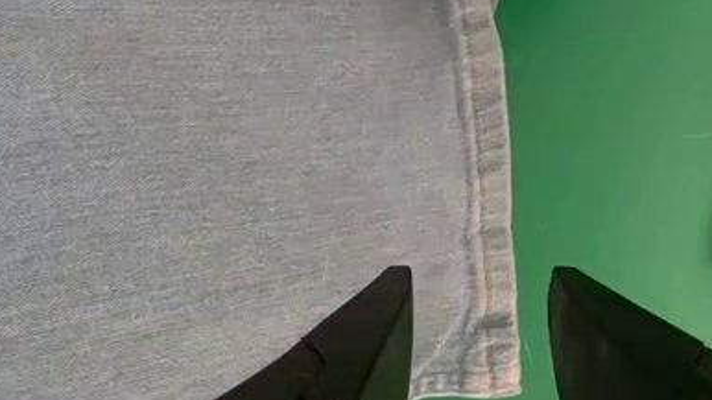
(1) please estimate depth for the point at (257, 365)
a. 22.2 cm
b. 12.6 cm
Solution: a
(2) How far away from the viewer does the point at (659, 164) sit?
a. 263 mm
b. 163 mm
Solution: a
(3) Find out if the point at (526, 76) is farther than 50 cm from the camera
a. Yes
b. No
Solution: b
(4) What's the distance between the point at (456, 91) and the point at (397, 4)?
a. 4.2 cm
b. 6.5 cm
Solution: a
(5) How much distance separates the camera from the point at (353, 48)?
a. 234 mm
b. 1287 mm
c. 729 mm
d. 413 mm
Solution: a
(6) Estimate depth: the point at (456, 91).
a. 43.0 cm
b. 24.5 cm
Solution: b
